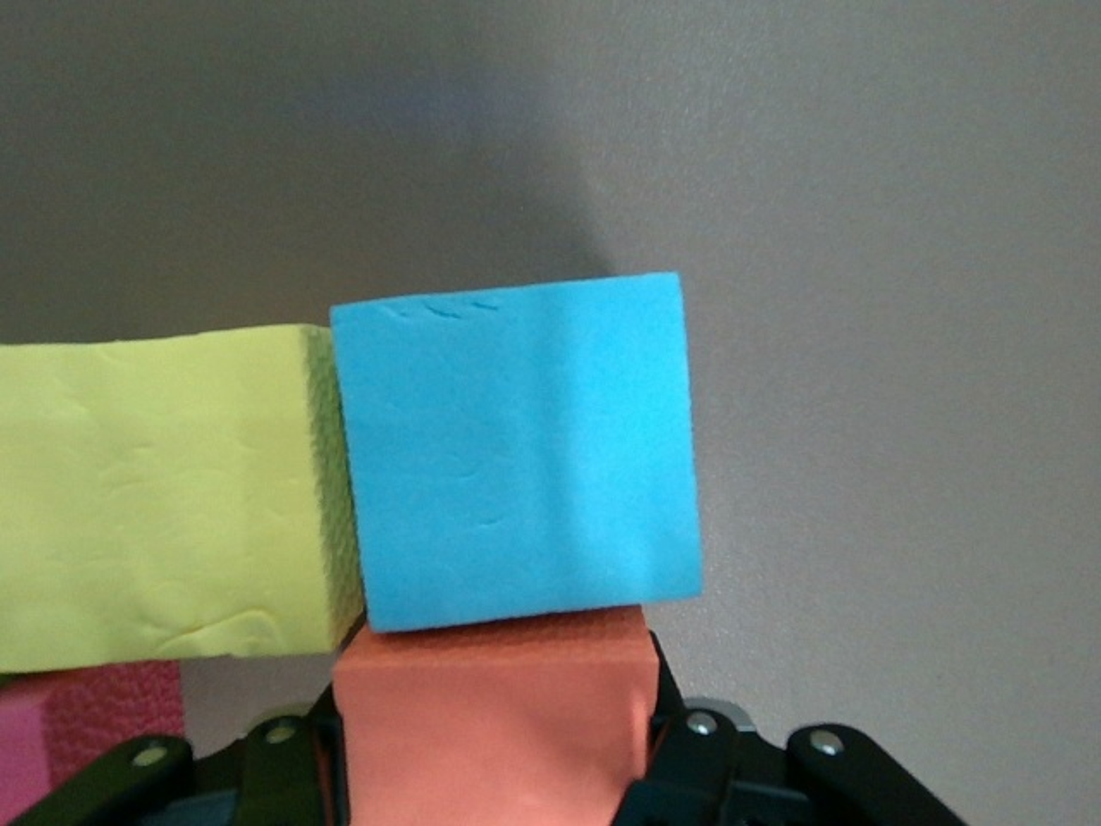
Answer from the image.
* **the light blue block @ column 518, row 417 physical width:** 60 mm.
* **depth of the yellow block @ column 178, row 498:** 116 mm.
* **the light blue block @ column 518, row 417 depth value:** 117 mm.
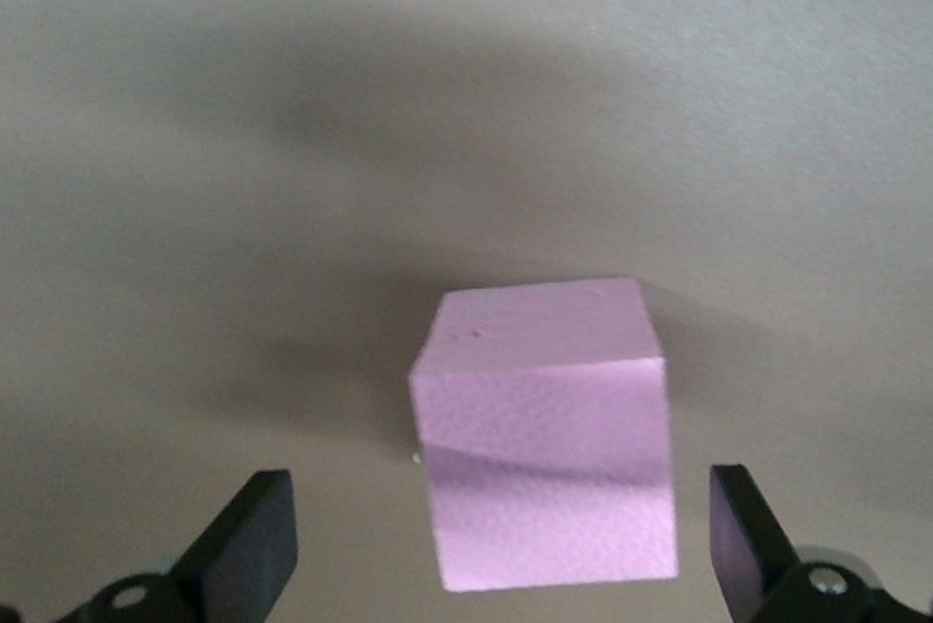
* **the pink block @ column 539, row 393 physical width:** 60 mm.
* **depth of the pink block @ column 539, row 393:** 169 mm.
